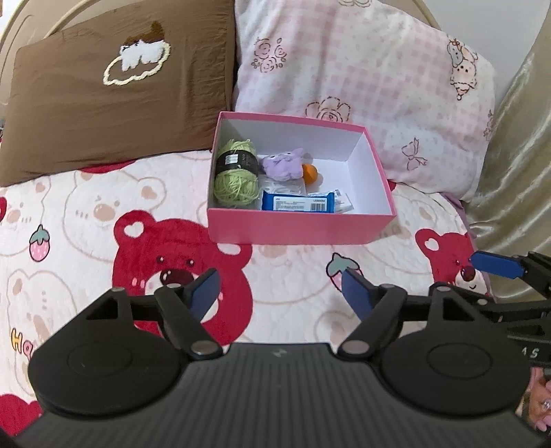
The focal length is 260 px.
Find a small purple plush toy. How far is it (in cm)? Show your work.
Position in the image: (282, 167)
Endpoints: (265, 172), (302, 162)
Apparent size = √((302 - 265)² + (172 - 162)²) = 38 px
Real size ≈ 6.6 cm
Depth = focal length · real size / apparent size = 260 · 6.6 / 38 = 45.2 cm
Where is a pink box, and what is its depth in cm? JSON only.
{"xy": [341, 150], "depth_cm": 52.7}
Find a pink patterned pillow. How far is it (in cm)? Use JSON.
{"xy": [364, 62], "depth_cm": 41.4}
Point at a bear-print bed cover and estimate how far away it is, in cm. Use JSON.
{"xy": [79, 234], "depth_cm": 36.3}
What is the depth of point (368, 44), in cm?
38.9
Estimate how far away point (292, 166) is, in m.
0.433
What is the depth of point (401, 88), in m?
0.437
